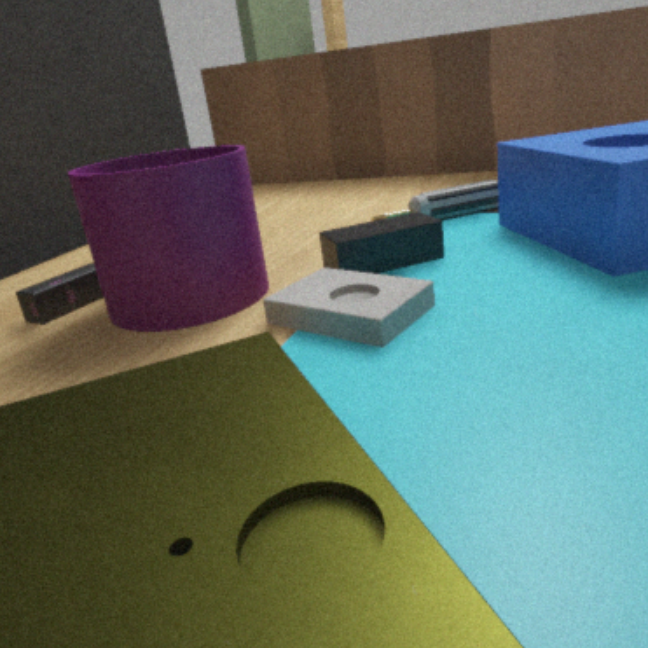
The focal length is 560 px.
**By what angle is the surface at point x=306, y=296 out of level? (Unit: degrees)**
0 deg

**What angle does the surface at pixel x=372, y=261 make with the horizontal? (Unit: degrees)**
90 deg

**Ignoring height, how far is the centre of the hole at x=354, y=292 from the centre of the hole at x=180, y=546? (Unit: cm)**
16 centimeters

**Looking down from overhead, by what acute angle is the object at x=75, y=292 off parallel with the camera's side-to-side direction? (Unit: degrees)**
60 deg

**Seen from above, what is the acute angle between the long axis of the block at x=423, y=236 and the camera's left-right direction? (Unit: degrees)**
18 deg

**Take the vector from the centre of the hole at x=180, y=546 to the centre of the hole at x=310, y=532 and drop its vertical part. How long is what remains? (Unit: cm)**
3 centimeters

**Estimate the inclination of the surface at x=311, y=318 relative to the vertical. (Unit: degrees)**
1 deg

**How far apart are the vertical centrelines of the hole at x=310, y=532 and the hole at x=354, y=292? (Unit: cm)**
16 centimeters

